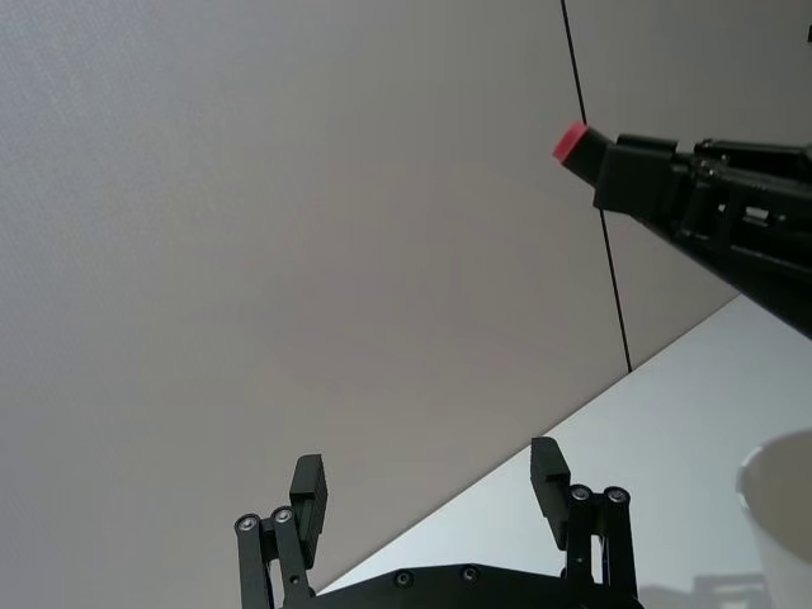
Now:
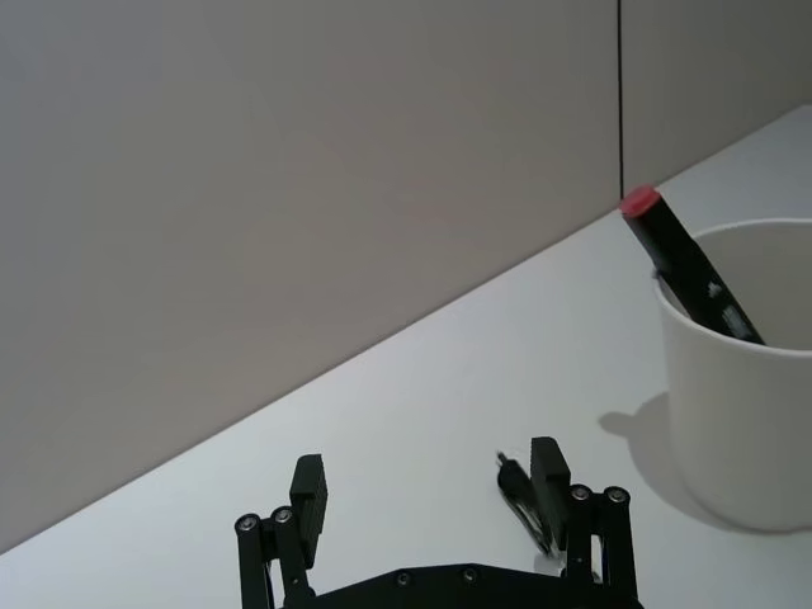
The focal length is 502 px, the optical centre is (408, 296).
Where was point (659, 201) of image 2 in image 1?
moved
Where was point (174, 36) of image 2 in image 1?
[204, 274]
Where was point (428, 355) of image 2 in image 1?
[449, 555]
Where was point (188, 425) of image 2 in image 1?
out of view
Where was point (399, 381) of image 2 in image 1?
hidden
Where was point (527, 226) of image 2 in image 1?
[538, 406]
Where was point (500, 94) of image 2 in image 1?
[500, 289]
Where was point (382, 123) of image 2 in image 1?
[392, 327]
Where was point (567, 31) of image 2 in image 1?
[556, 228]
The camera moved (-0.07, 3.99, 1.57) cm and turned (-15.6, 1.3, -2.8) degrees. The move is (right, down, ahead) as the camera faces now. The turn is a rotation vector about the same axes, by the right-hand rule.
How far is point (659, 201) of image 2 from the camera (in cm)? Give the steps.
Same point in image 1: it moved, so can't triangulate
Depth by eye ≈ 18.5 cm
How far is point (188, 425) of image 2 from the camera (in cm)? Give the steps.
Same point in image 1: out of view, so can't triangulate
Depth by eye ≈ 33.9 cm
